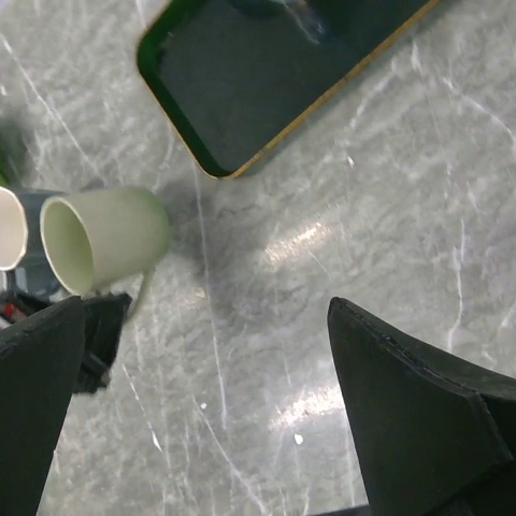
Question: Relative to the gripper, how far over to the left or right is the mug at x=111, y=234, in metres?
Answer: Left: 0.086 metres

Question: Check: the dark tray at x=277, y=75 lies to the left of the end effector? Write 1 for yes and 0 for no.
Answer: 0

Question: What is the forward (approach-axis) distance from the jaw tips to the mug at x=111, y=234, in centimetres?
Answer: About 15.3 centimetres

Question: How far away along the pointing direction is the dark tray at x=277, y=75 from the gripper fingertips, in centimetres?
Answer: About 28.9 centimetres

